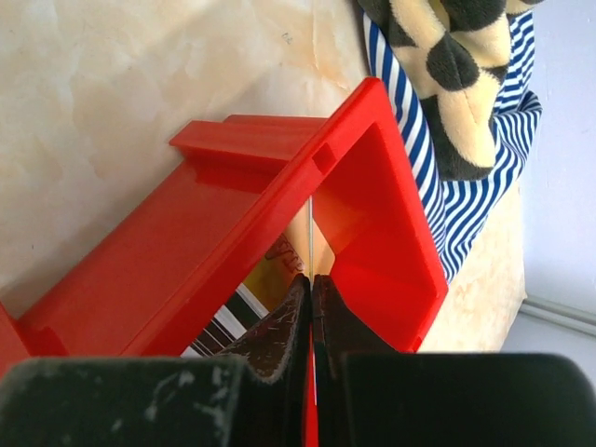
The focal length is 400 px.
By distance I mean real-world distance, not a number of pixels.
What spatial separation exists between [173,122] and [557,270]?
0.618 metres

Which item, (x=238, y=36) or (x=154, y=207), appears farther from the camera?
(x=238, y=36)

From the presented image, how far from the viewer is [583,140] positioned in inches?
16.58

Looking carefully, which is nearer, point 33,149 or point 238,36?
point 33,149

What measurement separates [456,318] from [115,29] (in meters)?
0.407

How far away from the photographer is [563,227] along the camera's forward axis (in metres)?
0.518

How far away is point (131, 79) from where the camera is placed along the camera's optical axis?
5.80 inches

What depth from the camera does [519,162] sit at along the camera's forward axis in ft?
0.976

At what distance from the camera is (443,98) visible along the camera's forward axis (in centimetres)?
21.7

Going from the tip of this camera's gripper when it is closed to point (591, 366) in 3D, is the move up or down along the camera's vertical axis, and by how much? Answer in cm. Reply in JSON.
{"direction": "down", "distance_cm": 19.6}

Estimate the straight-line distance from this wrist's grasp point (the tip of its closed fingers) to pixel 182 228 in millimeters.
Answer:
51

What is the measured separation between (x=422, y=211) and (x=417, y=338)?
5.9cm

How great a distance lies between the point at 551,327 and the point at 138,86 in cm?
72.1

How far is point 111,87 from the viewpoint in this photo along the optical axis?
0.471 ft

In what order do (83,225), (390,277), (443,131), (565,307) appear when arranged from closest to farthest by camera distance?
1. (83,225)
2. (390,277)
3. (443,131)
4. (565,307)

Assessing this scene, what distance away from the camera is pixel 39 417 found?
3.2 centimetres

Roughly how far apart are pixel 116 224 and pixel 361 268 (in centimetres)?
11.5

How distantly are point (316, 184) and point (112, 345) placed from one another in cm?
6.6

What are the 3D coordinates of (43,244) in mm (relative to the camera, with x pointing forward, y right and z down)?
(139, -85, 7)

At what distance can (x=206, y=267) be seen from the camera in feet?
0.310

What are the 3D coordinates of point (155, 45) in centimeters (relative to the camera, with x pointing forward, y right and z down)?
(15.1, -5.2, -6.5)

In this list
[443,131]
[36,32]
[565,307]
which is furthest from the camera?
[565,307]

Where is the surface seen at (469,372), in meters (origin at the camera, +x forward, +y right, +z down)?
(0.032, 0.014, 0.012)

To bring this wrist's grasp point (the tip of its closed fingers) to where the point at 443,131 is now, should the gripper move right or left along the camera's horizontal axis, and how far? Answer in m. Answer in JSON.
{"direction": "right", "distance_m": 0.081}

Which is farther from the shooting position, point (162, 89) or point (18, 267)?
point (162, 89)

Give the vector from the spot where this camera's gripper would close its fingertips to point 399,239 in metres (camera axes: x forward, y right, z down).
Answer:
(0.021, 0.038, -0.015)

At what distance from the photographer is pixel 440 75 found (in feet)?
0.677
